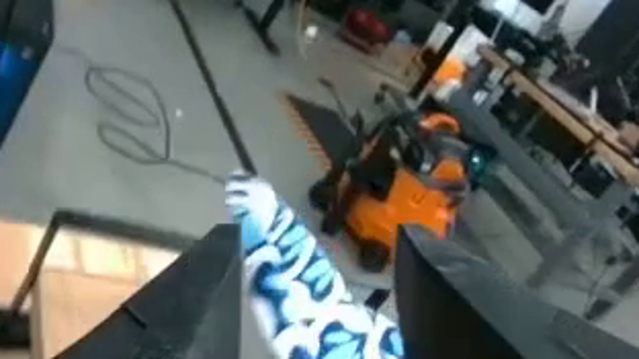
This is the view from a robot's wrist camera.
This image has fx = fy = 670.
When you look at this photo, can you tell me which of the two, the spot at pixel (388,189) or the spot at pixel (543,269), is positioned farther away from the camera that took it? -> spot at pixel (543,269)
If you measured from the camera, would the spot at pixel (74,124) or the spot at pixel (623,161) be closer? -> spot at pixel (74,124)
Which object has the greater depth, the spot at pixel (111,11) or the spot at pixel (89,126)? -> spot at pixel (111,11)
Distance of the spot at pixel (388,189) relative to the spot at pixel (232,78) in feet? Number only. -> 4.4
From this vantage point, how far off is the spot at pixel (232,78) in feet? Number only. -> 12.0
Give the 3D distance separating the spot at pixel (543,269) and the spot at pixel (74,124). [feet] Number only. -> 7.0
